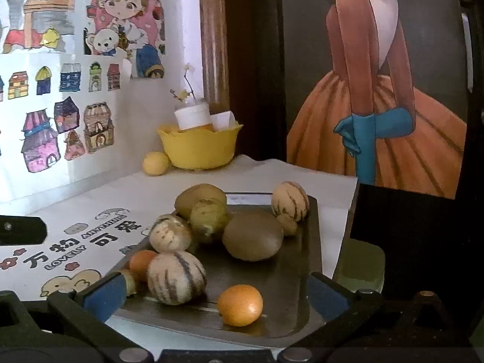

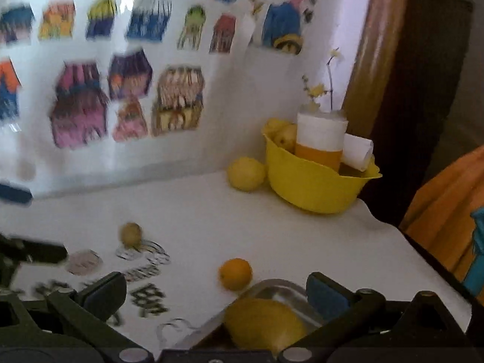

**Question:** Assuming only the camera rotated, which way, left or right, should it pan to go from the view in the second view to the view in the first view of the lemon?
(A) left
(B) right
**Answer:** (B)

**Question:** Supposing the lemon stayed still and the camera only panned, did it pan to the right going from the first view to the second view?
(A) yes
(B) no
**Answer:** (B)

